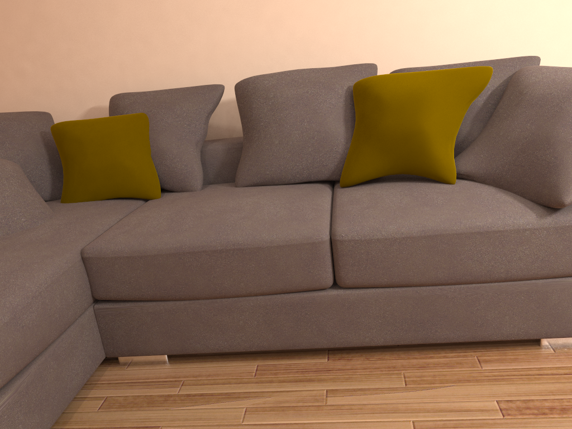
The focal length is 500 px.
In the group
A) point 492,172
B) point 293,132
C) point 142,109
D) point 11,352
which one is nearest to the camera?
point 11,352

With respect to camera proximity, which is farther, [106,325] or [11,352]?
[106,325]

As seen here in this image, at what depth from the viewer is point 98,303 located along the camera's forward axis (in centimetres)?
205

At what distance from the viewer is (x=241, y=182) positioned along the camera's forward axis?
2.60 meters

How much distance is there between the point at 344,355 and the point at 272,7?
207 cm

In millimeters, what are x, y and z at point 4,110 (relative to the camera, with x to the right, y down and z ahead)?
(-1894, -702, 3336)

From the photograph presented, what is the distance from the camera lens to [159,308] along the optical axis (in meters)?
2.00

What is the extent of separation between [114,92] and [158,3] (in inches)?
24.9

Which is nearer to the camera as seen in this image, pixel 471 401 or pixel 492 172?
pixel 471 401

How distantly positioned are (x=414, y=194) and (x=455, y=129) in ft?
1.17

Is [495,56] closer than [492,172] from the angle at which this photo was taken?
No

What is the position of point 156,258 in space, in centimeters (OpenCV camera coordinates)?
(-50, 17, 192)

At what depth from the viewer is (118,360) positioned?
2.18 m

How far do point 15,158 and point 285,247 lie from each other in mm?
1701

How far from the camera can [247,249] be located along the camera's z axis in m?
1.87

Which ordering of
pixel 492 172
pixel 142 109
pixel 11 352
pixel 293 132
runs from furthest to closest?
pixel 142 109
pixel 293 132
pixel 492 172
pixel 11 352

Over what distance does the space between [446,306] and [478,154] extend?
0.68 m

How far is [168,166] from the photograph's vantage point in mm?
2674

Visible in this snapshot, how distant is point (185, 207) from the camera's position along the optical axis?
89.2 inches

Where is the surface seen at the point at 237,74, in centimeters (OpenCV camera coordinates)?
(-31, -88, 310)

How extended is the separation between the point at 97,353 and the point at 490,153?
71.6 inches

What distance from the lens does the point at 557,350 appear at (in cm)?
188

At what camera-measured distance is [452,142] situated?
2.14 metres
